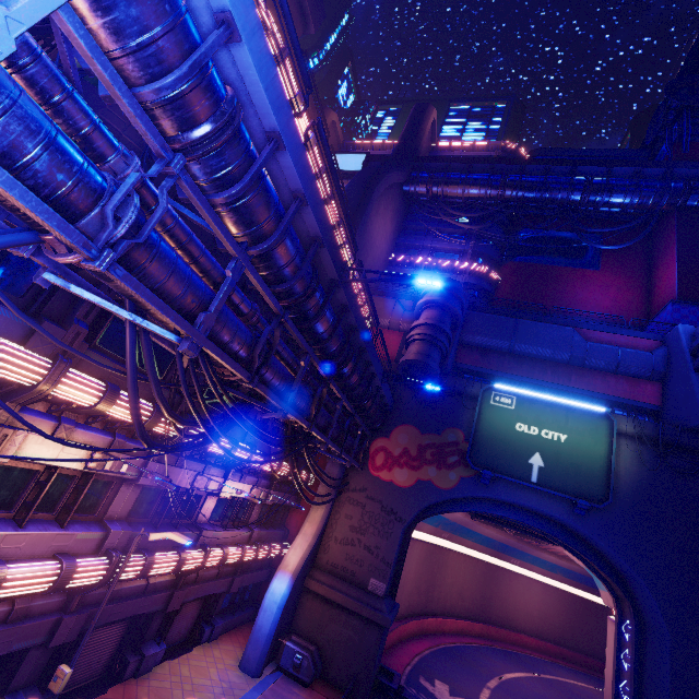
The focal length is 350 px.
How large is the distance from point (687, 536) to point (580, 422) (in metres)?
7.12

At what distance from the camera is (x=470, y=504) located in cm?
2334

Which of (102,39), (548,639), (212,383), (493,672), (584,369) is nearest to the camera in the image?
(102,39)

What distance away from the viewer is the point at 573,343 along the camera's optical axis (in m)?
25.5

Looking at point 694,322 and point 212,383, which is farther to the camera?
point 694,322

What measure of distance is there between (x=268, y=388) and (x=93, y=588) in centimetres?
801

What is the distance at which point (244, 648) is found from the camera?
18.7m

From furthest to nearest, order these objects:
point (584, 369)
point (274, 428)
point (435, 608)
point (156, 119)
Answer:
point (435, 608)
point (584, 369)
point (274, 428)
point (156, 119)

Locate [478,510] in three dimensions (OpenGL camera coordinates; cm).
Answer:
(854, -1063, -2306)

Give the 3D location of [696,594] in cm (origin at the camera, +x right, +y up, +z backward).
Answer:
(1704, -1205, -1717)

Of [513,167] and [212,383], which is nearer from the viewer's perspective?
[212,383]

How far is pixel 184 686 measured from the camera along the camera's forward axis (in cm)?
1419

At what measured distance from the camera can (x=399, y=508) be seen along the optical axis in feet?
71.7

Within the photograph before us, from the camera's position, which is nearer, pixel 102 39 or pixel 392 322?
pixel 102 39

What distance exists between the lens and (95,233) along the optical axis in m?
5.43

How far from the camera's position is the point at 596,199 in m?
35.6

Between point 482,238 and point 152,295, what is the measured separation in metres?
43.2

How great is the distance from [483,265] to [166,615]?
3950 cm

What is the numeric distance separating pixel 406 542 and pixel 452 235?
3518cm

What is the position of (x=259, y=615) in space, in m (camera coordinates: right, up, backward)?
(-4.53, -13.36, -17.56)

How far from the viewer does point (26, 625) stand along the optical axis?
952 centimetres

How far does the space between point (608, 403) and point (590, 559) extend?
405 inches

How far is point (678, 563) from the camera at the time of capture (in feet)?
58.5
